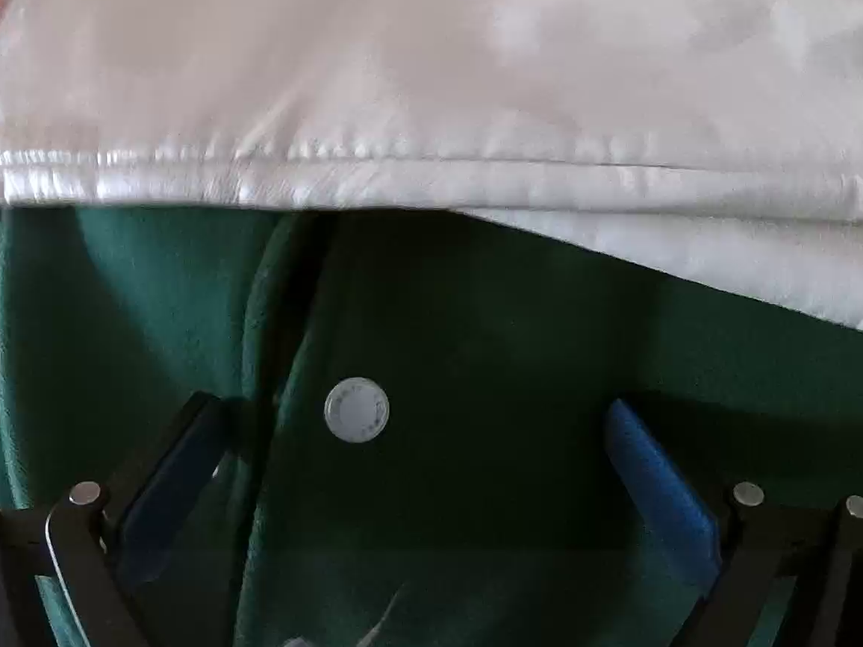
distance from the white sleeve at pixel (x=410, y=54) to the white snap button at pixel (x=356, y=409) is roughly 9cm
